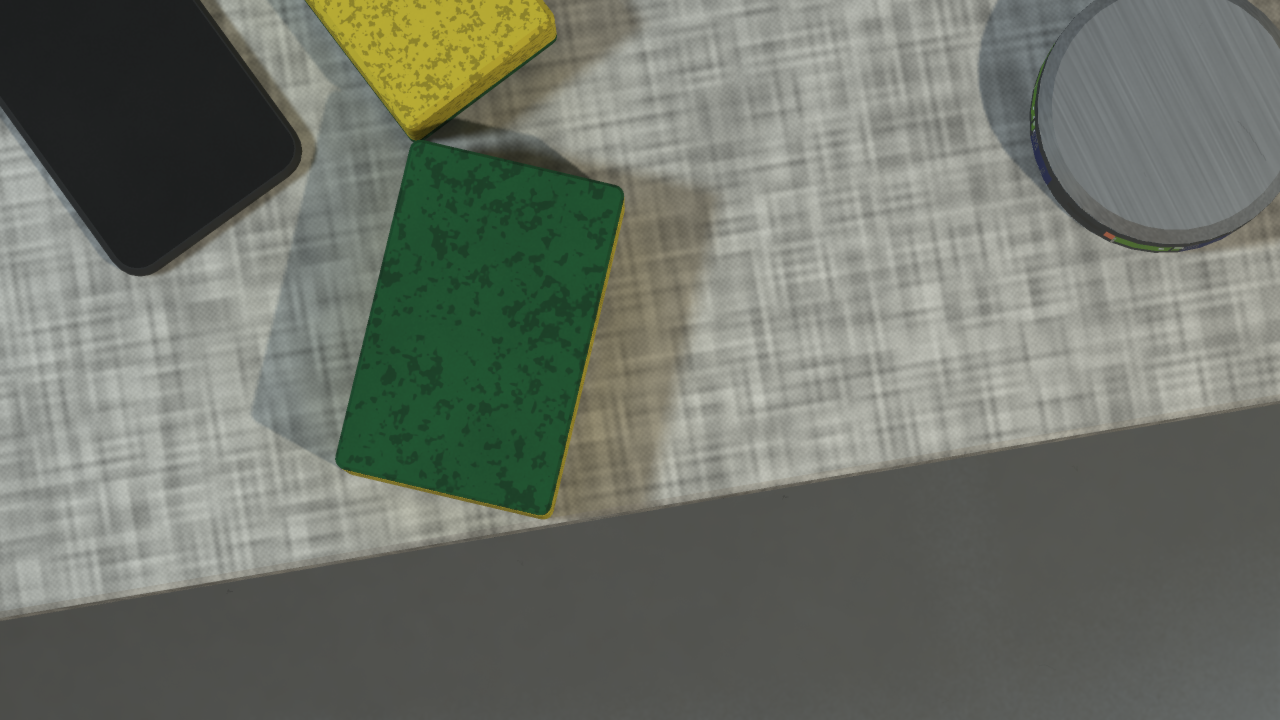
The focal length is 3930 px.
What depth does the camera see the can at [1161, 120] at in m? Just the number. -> 1.24
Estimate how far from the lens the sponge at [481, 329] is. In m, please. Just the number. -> 1.23
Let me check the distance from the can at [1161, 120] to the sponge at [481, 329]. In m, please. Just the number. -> 0.22
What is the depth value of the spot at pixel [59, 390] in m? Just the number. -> 1.26
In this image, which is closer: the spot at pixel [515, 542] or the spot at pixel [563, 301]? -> spot at pixel [563, 301]
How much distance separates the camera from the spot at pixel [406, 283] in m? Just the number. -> 1.23
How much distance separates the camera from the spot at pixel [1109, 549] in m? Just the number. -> 2.18
